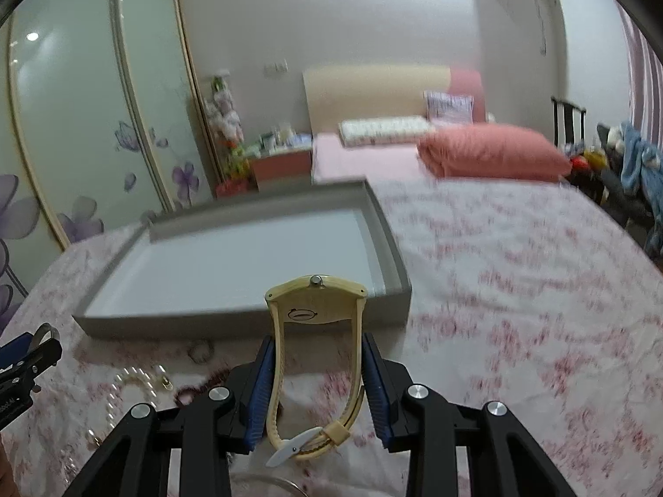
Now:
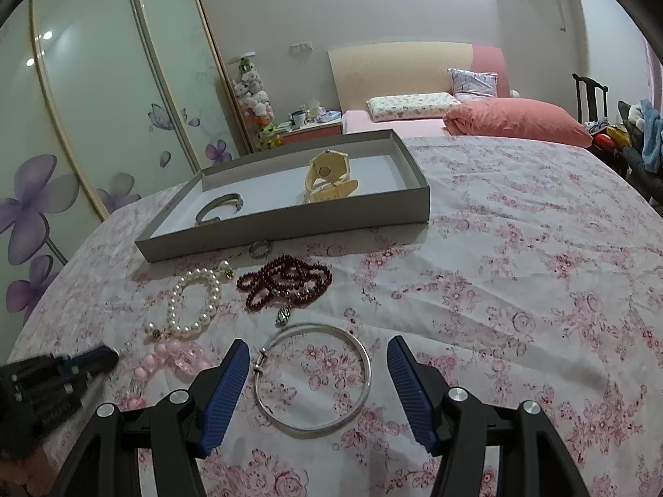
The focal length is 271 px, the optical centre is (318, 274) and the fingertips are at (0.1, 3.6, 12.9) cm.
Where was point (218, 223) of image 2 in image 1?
[153, 317]
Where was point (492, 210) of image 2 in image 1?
[484, 300]
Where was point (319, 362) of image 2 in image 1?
out of view
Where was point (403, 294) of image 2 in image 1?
[368, 440]
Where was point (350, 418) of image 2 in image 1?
out of view
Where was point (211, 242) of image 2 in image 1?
[149, 333]
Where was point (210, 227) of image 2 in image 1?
[144, 319]
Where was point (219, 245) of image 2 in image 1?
[158, 334]
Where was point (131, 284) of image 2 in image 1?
[73, 362]
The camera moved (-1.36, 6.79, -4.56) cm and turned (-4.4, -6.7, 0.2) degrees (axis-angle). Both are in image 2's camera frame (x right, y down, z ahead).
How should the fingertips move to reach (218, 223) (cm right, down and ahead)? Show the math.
Match in image 1: (153, 317)
Lens distortion: too large to triangulate
Depth by eye ≈ 24.2 cm
Right of the camera ≈ -9.6 cm
Down from the camera ≈ -4.8 cm
From the fingertips = (right, down, depth) - fingertips = (-9.6, -4.8, 24.2) - (0.1, 3.6, 12.9) = (-9.7, -8.4, 11.3) cm
Between the fingers? no
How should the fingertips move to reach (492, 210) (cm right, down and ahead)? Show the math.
Match in image 1: (484, 300)
Lens distortion: too large to triangulate
Depth by eye ≈ 21.5 cm
Right of the camera ≈ 16.6 cm
Down from the camera ≈ -6.1 cm
From the fingertips = (right, down, depth) - fingertips = (16.6, -6.1, 21.5) - (0.1, 3.6, 12.9) = (16.5, -9.7, 8.6) cm
Between the fingers? no
